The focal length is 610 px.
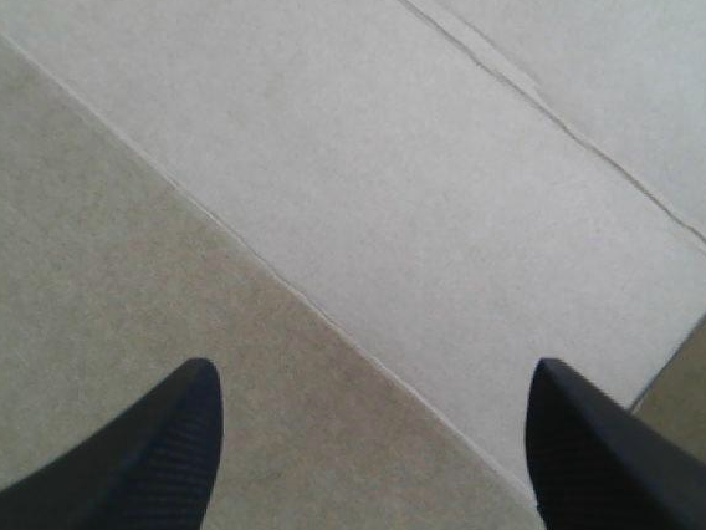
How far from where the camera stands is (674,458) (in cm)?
8.4

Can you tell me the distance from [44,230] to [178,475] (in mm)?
171

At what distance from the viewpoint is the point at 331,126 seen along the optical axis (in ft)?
0.718

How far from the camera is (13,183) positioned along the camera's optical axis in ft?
0.785

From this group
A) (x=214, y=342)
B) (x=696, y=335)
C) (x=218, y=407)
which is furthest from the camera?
(x=214, y=342)

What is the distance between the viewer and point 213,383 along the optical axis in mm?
118

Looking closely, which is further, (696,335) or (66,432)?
(66,432)

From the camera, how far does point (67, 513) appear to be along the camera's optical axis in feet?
0.234

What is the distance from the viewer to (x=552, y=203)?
0.209m

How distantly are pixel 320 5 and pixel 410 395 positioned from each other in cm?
14.2

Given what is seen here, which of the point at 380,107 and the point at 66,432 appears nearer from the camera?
the point at 380,107

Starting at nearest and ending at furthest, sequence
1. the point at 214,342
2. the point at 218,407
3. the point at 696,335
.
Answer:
1. the point at 218,407
2. the point at 696,335
3. the point at 214,342

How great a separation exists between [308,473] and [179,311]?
7.6 centimetres

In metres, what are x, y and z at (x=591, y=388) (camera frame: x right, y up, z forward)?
(0.040, -0.021, 0.105)

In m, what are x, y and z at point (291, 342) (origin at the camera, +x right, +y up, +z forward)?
(-0.022, -0.028, 0.225)

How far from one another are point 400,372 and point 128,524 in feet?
0.492

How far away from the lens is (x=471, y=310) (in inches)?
8.57

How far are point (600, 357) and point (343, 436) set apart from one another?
3.70 inches

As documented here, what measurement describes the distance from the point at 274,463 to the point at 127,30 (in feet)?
0.551

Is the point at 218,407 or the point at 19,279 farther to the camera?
the point at 19,279

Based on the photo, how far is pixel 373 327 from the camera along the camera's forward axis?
0.736 feet

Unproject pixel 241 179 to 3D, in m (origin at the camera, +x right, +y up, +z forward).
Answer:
(-0.041, 0.031, 0.226)

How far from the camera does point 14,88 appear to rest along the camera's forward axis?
0.236 metres
